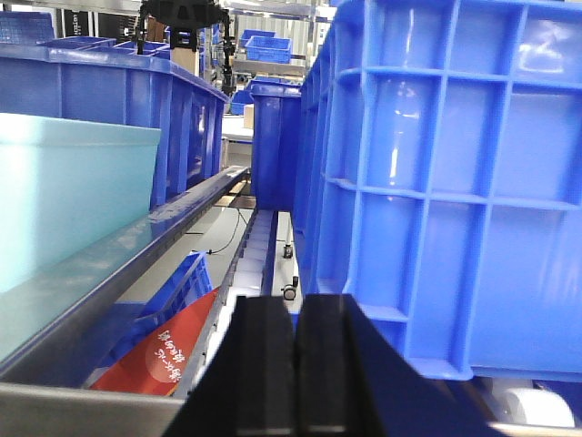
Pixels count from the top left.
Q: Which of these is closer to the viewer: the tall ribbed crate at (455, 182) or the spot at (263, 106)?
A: tall ribbed crate at (455, 182)
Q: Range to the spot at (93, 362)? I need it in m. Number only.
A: 0.285
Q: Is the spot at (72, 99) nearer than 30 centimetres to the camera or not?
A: no
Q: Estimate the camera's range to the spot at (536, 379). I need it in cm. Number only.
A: 22.3
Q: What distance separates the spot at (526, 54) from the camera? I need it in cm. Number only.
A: 18.1
